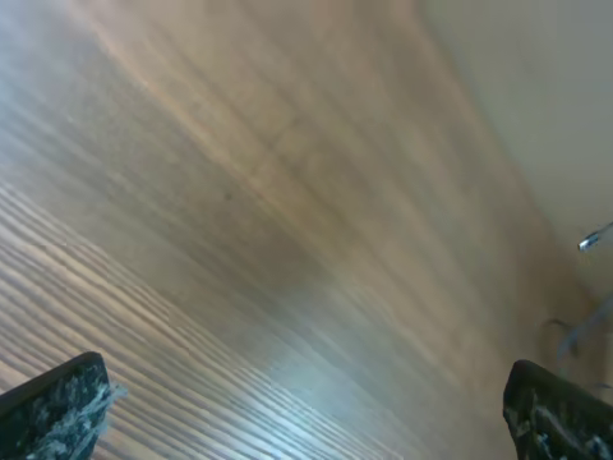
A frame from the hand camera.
Depth to point (462, 421), please. Tell me briefly.
Looks like 55.8 centimetres.
Quick one: point (579, 185) nearer the lens than point (142, 413)? (yes/no)
No
how far away is point (217, 67) from the camera in this shot
Tell me briefly.
Roughly 37.3 centimetres.
Tell me the depth offset from point (22, 398) to point (464, 253). Tell me briefly.
Around 52.2 centimetres, I think.
How far does the camera sit from point (368, 143)? Tell me briefly.
It's roughly 48.6 centimetres from the lens.
how far apart point (368, 143) and point (142, 413)
Tell me briefly.
Straight line: 35.6 centimetres.
